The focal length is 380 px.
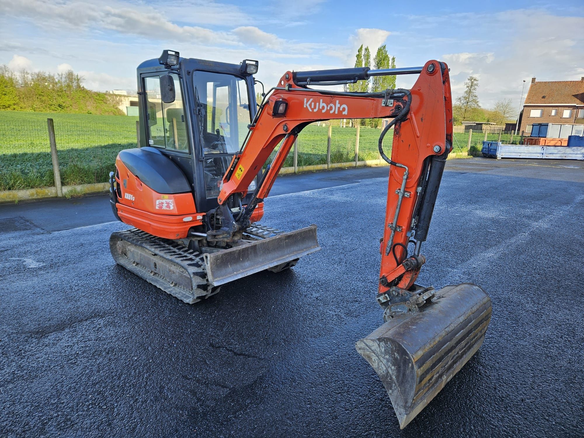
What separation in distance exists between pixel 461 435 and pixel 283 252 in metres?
2.79

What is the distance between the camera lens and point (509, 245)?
682 centimetres

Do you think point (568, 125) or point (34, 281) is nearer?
point (34, 281)

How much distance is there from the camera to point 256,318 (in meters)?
4.10

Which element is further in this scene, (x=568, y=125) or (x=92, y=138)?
(x=568, y=125)

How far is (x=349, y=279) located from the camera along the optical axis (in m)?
5.19

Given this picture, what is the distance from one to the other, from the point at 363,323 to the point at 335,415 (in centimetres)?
139

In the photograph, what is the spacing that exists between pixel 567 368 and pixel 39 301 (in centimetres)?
552

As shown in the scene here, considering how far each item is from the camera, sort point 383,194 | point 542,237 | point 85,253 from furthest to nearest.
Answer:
point 383,194
point 542,237
point 85,253

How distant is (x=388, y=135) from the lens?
102ft

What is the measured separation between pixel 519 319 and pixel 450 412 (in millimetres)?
1971

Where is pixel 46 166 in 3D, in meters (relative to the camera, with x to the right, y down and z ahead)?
(-7.17, -1.55, 11.09)

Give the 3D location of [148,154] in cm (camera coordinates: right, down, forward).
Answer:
(-190, -86, 502)

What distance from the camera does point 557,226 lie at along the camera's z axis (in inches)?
324

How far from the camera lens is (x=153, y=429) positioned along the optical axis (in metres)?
2.63

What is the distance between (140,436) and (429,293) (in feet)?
8.08

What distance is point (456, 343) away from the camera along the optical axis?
3074 mm

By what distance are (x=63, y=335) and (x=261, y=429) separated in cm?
237

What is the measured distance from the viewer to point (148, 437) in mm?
2570

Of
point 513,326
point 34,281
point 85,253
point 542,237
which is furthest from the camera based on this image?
point 542,237

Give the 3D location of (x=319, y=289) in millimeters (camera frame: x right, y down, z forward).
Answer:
(353, 902, 4855)

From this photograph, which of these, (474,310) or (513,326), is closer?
(474,310)

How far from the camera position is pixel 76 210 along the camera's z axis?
334 inches
